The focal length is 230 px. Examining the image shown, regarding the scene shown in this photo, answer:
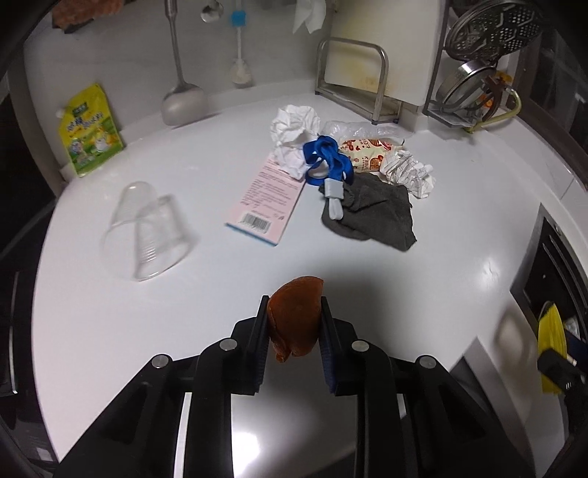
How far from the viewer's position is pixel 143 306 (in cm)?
16.5

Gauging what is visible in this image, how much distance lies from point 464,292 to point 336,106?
1.484ft

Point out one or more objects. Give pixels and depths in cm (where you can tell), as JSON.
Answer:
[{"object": "grey cloth", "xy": [375, 217], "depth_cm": 20.6}, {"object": "white counter", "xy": [206, 287], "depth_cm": 18.0}, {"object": "snack wrapper", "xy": [368, 156], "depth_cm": 26.5}, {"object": "pink card", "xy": [268, 200], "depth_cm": 22.7}, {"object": "clear plastic cup", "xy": [147, 234]}, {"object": "ladle", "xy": [182, 99], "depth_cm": 31.2}]

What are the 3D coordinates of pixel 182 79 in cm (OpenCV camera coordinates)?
(-19.7, -29.3, 27.9)

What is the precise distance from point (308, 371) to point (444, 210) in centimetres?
25.3

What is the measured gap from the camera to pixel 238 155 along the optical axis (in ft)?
0.981

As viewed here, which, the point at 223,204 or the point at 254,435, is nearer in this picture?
the point at 254,435

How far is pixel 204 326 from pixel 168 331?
3.4cm

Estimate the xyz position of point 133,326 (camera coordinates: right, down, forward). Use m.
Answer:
(-0.143, 0.072, 0.153)

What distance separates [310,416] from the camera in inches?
4.86

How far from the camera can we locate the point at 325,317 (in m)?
0.100

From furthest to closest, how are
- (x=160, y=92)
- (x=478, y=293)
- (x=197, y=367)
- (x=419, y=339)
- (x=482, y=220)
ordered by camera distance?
1. (x=160, y=92)
2. (x=482, y=220)
3. (x=478, y=293)
4. (x=419, y=339)
5. (x=197, y=367)

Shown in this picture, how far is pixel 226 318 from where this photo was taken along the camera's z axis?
166 mm

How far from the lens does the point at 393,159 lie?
247mm

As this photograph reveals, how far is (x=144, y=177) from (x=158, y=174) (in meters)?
0.026

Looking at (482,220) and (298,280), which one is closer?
(298,280)

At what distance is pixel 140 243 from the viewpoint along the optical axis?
20.5 cm

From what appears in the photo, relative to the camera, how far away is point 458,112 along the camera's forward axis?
384mm
